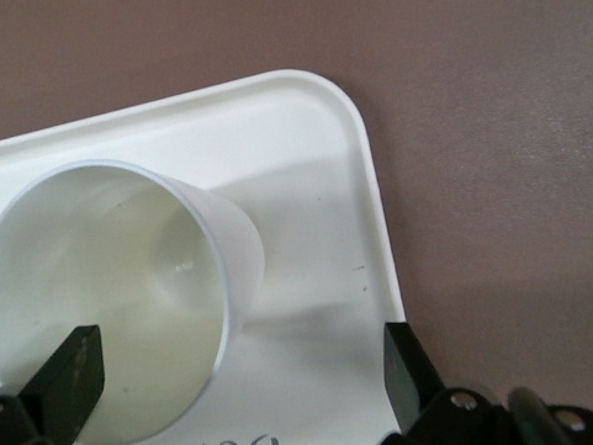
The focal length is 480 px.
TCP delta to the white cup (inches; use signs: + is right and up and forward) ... -2, 1, 1
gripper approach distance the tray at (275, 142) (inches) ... 2
